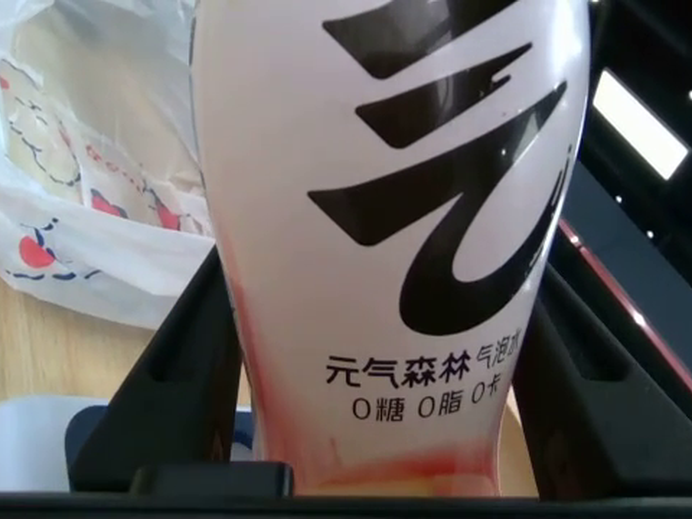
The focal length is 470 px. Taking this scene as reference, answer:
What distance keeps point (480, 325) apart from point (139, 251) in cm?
18.1

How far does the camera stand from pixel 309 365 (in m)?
0.08

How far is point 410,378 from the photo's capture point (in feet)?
0.25

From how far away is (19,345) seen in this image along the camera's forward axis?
190 mm

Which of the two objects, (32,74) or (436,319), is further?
(32,74)

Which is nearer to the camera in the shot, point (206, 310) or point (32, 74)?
point (206, 310)

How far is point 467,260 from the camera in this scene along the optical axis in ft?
0.23

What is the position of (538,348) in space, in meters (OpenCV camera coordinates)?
(0.037, 0.017, 0.090)

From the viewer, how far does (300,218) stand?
0.06m

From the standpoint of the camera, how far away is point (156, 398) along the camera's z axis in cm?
7.5

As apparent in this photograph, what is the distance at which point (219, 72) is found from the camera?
60mm

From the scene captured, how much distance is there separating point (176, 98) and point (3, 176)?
28.6cm

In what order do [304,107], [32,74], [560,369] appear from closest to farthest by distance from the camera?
[304,107], [560,369], [32,74]

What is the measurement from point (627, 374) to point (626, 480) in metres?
0.02

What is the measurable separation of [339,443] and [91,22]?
0.45 m

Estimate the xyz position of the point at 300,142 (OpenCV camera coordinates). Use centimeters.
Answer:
(-0.6, -1.5, 5.9)

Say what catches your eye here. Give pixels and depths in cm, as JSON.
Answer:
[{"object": "pale pink bottle", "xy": [382, 215], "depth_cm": 6.3}]

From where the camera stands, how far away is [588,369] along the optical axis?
0.09m
